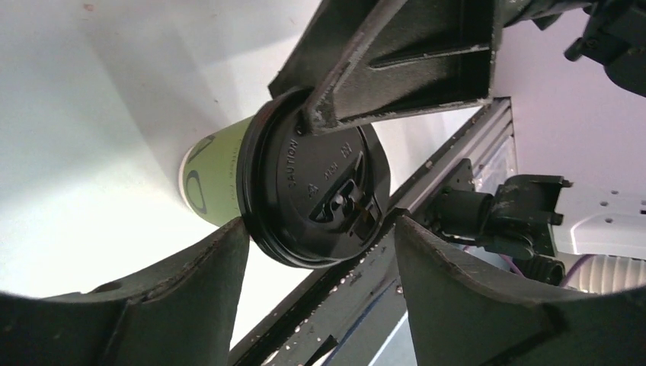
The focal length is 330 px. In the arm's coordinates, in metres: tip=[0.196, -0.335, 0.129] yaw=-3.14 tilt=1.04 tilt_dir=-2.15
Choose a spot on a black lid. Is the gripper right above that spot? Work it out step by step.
Black lid: at (312, 178)
Spot straight below the gripper: (321, 223)
Error right in the picture ~ -0.007 m
Error up in the picture ~ 0.021 m
Picture right, in the arm's axes = (cos(yaw), sin(yaw)) = (cos(-3.14), sin(-3.14)) = (-1.000, -0.002)
Picture up, in the arm's axes = (-sin(yaw), cos(yaw)) = (0.002, -1.000)
Move = error right * picture right + error up * picture up = -0.007 * (-1.000, -0.002) + 0.021 * (0.002, -1.000) = (0.007, -0.021) m
Target = tip + move = (0.196, -0.335) + (0.007, -0.021) = (0.203, -0.356) m
Distance to move = sqrt(0.007**2 + (-0.021)**2) = 0.022 m
Lined up (within 0.02 m)? 0.022 >= 0.02, so no
